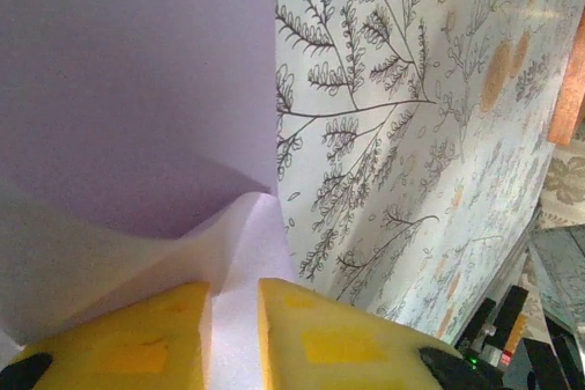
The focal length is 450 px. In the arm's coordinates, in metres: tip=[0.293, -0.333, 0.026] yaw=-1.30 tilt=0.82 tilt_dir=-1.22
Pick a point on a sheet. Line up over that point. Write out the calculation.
Sheet: at (73, 56)
Going straight down, the gripper lands at: (225, 295)
Gap right in the image ≈ -0.025 m
Gap up in the image ≈ 0.055 m
Image right, in the arm's axes = (cos(yaw), sin(yaw)) = (cos(-1.30), sin(-1.30)) = (0.267, -0.964)
Image up, in the arm's axes = (-sin(yaw), cos(yaw)) = (0.964, 0.267)
Move = gap right × image right + gap up × image up = -0.025 × (0.267, -0.964) + 0.055 × (0.964, 0.267) = (0.046, 0.039) m
Goal = tip + move = (0.293, -0.333) + (0.046, 0.039) = (0.339, -0.294) m
Length of the move = √(0.046² + 0.039²) = 0.060 m
Already lined up (within 0.02 m)? 0.060 ≥ 0.02, so no
